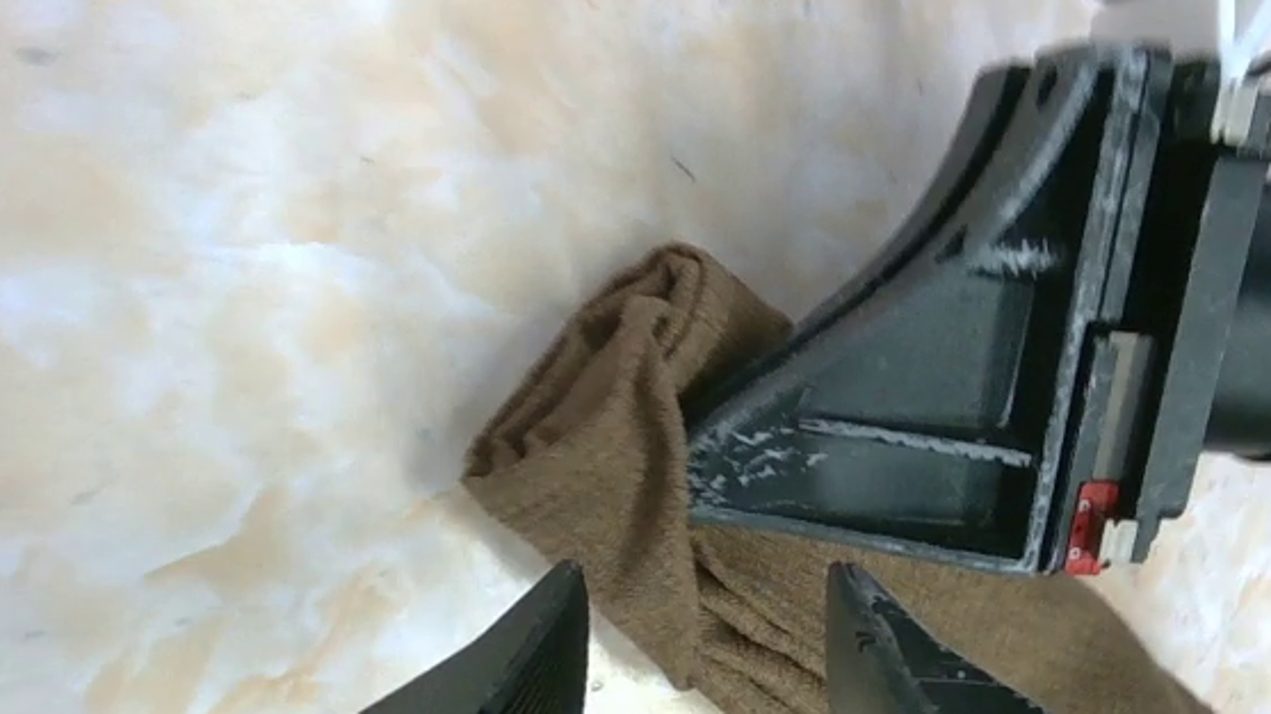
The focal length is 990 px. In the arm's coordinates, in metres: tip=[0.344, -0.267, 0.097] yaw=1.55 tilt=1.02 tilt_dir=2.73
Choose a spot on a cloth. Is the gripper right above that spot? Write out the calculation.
Cloth: at (681, 299)
Going straight down, the gripper lands at: (515, 560)
Gap right in the image ≈ 0.025 m
Gap up in the image ≈ 0.056 m
Image right, in the arm's axes = (cos(yaw), sin(yaw)) = (cos(1.55), sin(1.55)) = (0.021, 1.000)
Image up, in the arm's axes = (-sin(yaw), cos(yaw)) = (-1.000, 0.021)
Move = gap right * image right + gap up * image up = 0.025 * (0.021, 1.000) + 0.056 * (-1.000, 0.021) = (-0.055, 0.026) m
Goal = tip + move = (0.344, -0.267) + (-0.055, 0.026) = (0.289, -0.241) m
Distance to move = sqrt((-0.055)^2 + 0.026^2) = 0.061 m
Lined up (within 0.02 m)? 0.061 >= 0.02, so no
